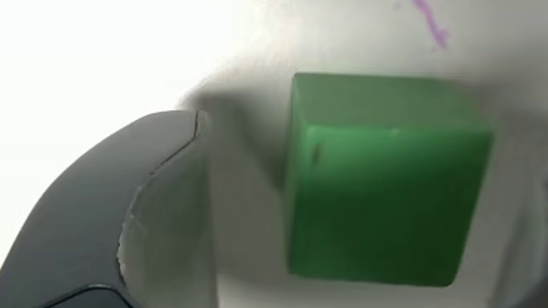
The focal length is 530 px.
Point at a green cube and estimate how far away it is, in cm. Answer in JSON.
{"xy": [387, 161], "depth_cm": 11.1}
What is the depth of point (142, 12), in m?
0.144
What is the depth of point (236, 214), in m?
0.168
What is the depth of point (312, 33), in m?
0.142
